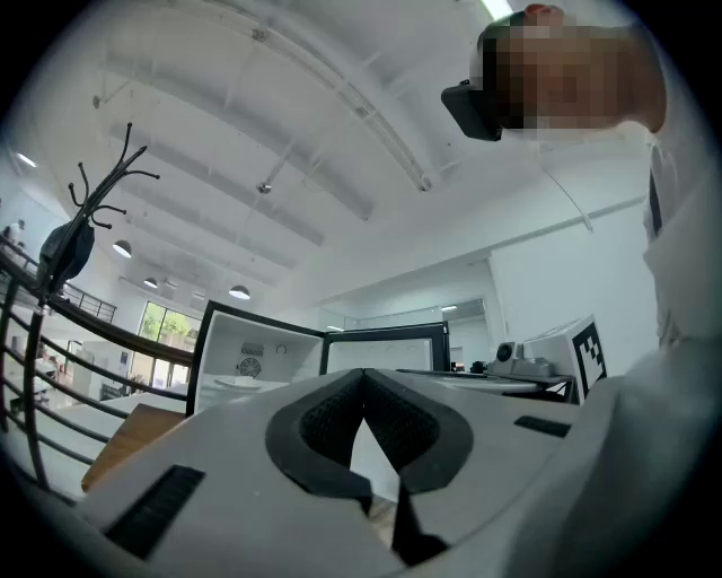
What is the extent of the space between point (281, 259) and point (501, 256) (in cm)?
552.1

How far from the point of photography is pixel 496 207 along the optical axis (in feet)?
6.713

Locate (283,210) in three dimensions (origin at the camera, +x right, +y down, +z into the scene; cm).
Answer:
(-186.0, -189.4, 366.5)

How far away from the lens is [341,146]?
92.45 inches

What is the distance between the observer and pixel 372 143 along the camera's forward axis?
227.8cm

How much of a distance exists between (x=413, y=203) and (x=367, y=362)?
3.415 meters

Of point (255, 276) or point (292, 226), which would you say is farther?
point (255, 276)

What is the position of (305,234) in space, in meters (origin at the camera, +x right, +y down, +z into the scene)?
(-1.476, -1.451, 4.236)

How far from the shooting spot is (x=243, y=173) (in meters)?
2.653

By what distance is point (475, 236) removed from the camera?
7.153 ft

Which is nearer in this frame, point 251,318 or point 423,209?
point 251,318

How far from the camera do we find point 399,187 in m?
3.032

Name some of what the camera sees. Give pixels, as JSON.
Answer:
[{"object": "dark railing", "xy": [37, 338]}, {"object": "open white fridge", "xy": [260, 359]}]

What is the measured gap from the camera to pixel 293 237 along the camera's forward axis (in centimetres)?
441.8

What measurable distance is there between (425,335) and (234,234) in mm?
5403

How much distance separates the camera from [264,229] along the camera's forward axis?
13.338 ft

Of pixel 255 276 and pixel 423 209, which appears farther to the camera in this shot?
pixel 255 276

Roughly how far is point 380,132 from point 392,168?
746 millimetres
